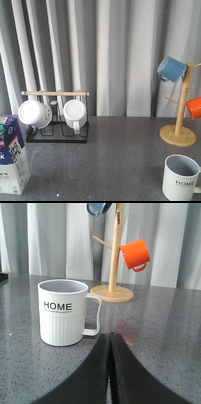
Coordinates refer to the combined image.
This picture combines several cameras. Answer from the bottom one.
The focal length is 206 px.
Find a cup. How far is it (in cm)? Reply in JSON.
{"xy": [63, 312], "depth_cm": 32.2}
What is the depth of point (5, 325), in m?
0.401
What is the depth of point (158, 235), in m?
0.705
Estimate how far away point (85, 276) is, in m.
0.768
